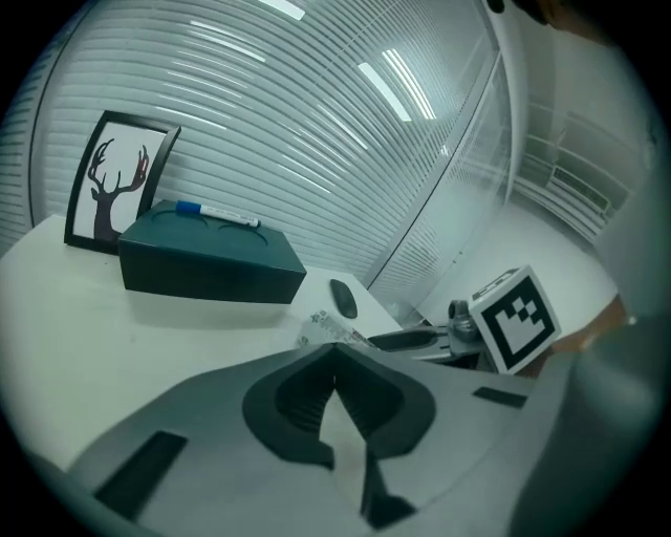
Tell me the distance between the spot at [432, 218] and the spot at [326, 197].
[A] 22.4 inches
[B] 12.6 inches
A
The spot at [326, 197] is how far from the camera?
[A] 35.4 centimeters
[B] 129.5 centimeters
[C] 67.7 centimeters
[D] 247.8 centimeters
A
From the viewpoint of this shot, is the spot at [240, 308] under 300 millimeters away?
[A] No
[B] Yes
B
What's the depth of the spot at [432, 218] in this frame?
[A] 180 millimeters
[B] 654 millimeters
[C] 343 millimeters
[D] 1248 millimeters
B
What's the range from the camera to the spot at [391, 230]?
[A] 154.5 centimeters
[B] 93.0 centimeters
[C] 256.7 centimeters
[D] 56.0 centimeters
D
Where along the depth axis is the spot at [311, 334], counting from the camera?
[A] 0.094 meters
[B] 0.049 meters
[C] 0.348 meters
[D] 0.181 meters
D
